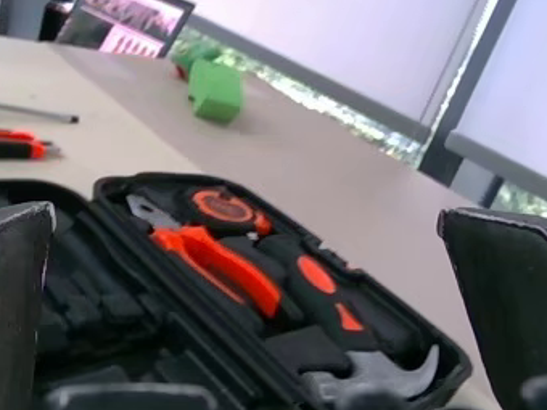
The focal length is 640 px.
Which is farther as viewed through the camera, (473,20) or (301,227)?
(473,20)

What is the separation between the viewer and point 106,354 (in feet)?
0.96

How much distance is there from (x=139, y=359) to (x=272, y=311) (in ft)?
0.31

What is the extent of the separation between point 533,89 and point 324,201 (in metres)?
0.43

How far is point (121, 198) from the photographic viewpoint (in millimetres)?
430

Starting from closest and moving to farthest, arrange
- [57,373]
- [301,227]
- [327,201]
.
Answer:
1. [57,373]
2. [301,227]
3. [327,201]

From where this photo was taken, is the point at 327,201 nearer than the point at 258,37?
Yes

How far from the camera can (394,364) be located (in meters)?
0.38

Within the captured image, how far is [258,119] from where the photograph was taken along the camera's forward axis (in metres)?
0.82

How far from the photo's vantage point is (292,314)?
1.195 feet

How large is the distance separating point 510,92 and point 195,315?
724mm

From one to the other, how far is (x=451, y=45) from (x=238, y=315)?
71.4 centimetres

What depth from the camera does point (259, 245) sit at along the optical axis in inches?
16.84

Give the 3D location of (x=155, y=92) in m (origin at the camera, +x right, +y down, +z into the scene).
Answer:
(-0.145, -0.139, 0.770)

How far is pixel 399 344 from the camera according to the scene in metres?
0.39

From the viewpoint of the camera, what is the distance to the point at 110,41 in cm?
112.6

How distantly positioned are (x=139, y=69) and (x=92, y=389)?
0.84 metres

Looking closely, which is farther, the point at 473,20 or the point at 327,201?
the point at 473,20

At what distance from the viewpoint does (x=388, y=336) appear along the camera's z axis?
38.8 centimetres

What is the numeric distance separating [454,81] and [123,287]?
0.73m

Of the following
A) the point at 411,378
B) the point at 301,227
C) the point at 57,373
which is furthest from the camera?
the point at 301,227

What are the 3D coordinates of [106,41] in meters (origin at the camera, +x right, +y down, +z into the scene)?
(-0.303, -0.299, 1.132)

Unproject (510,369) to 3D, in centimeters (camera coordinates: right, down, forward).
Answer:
(3.1, 2.1, 8.6)
